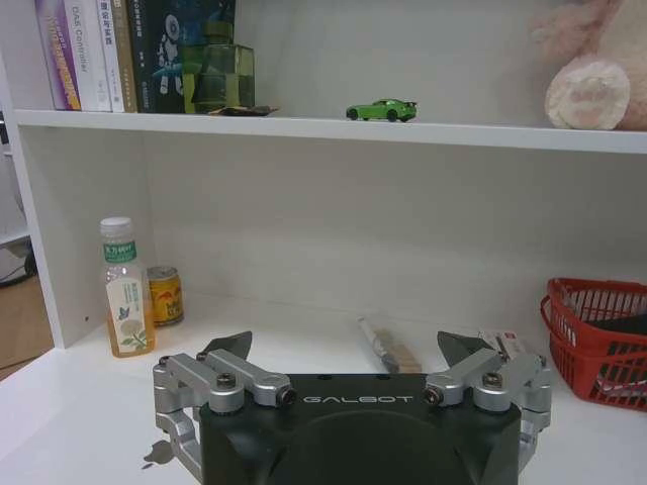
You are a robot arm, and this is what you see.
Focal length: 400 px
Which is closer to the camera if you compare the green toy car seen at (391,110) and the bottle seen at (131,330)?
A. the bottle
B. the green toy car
B
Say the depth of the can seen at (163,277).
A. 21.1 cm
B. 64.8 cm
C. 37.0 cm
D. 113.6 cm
B
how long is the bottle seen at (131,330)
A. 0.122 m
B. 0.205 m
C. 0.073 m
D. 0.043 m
B
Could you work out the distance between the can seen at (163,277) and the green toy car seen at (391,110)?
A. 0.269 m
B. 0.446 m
B
